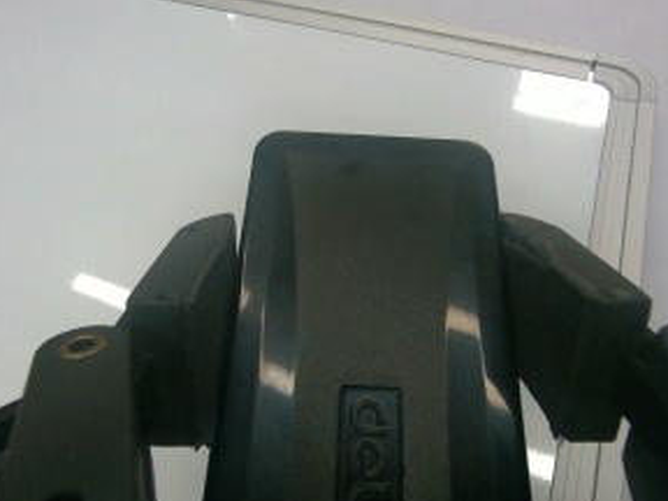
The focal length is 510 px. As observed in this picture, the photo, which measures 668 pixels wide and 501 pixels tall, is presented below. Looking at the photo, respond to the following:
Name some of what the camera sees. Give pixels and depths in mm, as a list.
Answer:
- eraser (365, 305): 87 mm

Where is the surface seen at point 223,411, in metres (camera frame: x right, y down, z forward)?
(-0.018, 0.026, 0.080)

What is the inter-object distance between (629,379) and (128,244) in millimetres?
166

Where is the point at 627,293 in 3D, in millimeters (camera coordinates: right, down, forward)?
(42, 6, 72)

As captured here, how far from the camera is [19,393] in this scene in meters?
0.158

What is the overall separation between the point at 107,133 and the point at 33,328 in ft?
0.298

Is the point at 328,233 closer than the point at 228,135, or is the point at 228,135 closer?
the point at 328,233

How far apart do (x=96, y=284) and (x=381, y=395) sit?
0.445 ft

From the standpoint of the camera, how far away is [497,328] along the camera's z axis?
8.7 cm

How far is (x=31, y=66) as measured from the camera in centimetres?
24.3

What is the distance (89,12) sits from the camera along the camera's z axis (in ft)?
0.857

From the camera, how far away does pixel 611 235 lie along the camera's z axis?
6.90 inches

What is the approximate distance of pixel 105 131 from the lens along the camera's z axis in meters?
0.218

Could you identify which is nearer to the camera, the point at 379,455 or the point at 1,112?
the point at 379,455

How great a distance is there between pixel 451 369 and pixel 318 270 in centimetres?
2.8

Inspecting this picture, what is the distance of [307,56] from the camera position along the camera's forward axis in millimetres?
235

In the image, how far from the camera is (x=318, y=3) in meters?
0.248

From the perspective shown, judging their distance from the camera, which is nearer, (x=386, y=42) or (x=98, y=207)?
(x=98, y=207)
